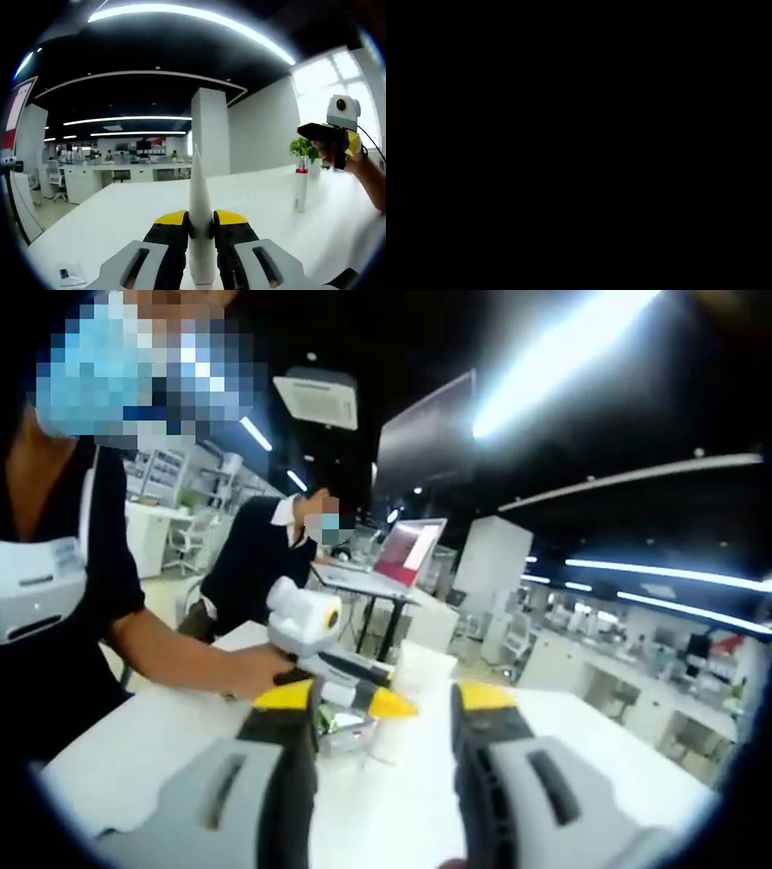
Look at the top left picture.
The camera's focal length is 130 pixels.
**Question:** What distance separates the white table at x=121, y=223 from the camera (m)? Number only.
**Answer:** 0.265

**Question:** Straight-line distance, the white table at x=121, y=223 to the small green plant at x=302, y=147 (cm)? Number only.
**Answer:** 108.4

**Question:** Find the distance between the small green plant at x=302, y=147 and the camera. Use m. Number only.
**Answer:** 0.698

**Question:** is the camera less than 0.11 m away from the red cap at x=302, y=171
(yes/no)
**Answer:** no

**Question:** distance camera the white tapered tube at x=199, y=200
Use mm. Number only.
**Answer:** 94

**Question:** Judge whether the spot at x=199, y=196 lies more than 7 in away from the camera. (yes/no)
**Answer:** no

